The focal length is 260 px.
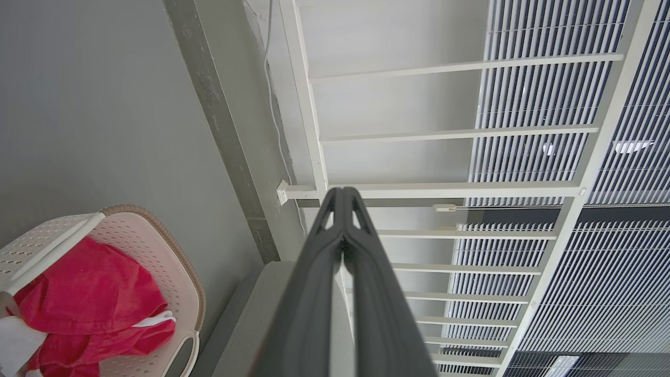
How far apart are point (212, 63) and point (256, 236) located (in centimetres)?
56.4

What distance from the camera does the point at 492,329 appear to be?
125.4cm

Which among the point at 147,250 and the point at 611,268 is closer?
the point at 147,250

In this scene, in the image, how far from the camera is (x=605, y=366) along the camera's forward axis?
138.8cm

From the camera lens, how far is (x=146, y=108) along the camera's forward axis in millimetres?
524

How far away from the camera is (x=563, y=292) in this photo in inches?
45.04

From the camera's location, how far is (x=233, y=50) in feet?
2.31

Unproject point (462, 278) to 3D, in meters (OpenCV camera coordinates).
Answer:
(0.536, 0.378, 1.123)

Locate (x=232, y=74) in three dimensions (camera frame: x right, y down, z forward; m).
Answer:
(-0.275, -0.307, 0.698)

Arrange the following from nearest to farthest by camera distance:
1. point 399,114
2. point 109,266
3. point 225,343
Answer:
point 109,266 → point 225,343 → point 399,114

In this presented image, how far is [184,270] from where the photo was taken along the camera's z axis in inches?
18.08

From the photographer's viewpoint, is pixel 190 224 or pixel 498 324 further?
pixel 498 324

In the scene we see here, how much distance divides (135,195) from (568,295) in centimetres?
163.0

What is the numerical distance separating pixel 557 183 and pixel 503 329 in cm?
79.4

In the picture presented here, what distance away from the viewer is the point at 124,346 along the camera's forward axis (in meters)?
0.37

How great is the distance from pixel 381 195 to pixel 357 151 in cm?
26.9

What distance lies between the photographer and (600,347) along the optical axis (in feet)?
4.34

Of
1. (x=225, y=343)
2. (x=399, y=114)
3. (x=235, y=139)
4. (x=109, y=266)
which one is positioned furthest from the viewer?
(x=399, y=114)

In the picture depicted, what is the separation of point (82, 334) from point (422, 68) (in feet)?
2.67

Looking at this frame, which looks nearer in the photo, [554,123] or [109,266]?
[109,266]

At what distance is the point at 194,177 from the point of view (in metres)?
0.66

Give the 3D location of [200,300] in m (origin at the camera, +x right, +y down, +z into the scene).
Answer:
(-0.247, 0.206, 0.483)

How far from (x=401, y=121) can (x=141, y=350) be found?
97.9 centimetres
